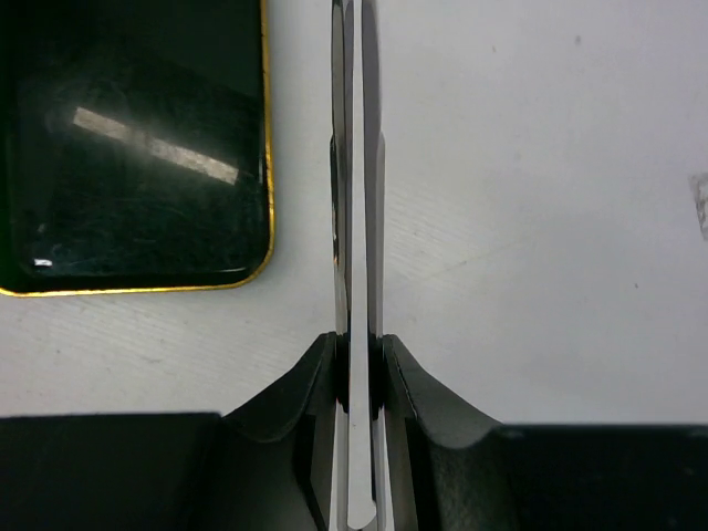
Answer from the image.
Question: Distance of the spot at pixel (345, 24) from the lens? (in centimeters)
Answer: 27.6 cm.

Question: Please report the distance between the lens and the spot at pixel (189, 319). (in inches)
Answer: 11.0 in.

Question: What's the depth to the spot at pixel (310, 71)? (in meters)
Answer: 0.276 m.

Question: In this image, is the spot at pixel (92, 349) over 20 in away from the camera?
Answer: No.

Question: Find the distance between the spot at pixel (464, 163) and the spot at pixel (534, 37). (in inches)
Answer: 3.7 in.

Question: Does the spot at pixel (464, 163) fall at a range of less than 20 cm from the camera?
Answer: No.

